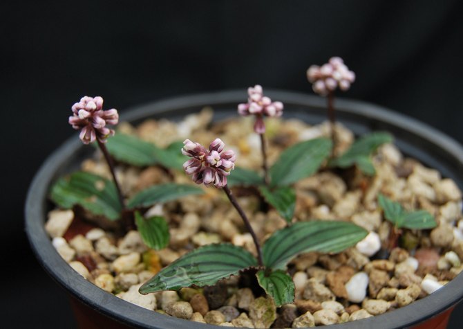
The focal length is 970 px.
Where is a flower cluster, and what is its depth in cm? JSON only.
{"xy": [209, 163], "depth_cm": 22.8}
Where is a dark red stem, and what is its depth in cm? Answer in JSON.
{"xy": [246, 223], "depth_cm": 24.6}
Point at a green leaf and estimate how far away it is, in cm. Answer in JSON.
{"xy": [201, 268], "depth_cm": 24.8}
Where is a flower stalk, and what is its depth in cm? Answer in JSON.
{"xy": [99, 134], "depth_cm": 25.0}
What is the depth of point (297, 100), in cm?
33.4
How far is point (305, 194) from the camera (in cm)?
29.0
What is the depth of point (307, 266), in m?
0.264
